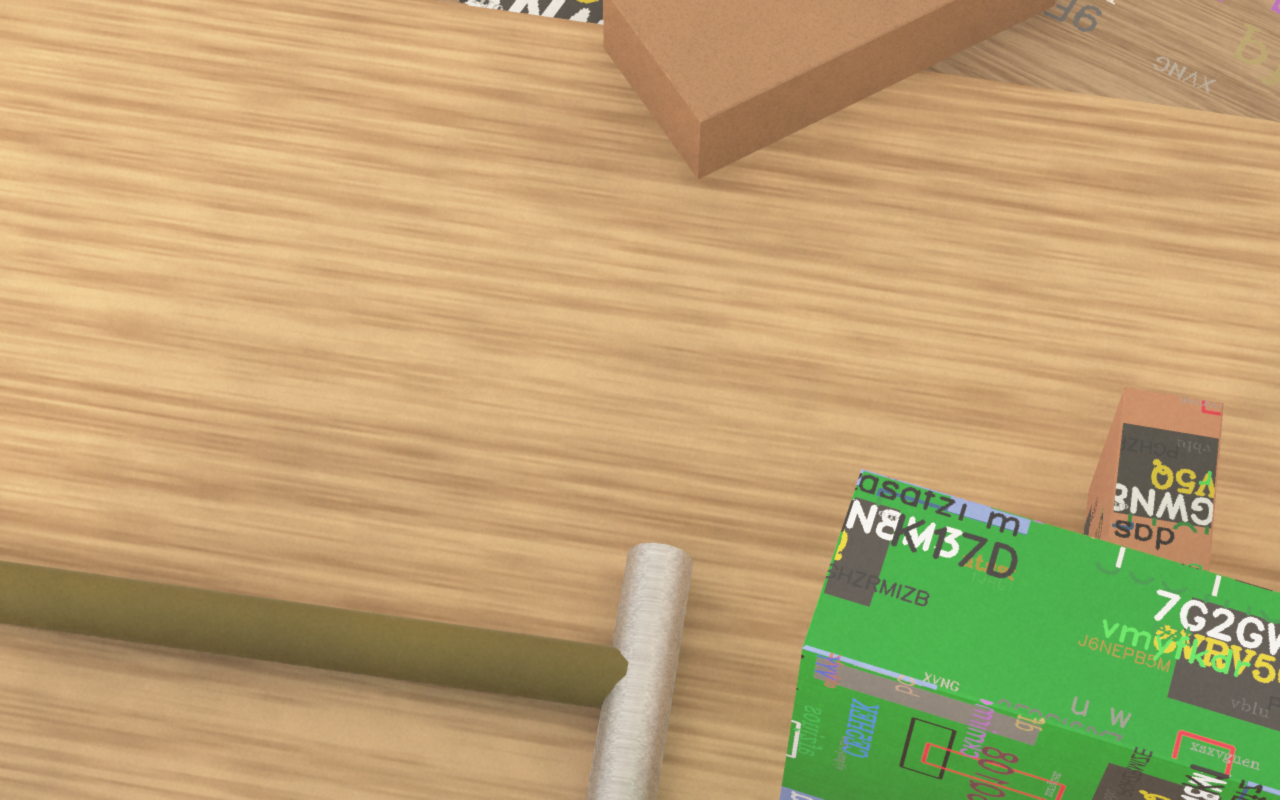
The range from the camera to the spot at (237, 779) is 98.9 centimeters.
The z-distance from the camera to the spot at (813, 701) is 70.9 centimeters.
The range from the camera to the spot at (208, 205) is 112.0 centimeters.
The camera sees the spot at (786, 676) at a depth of 101.1 centimeters.
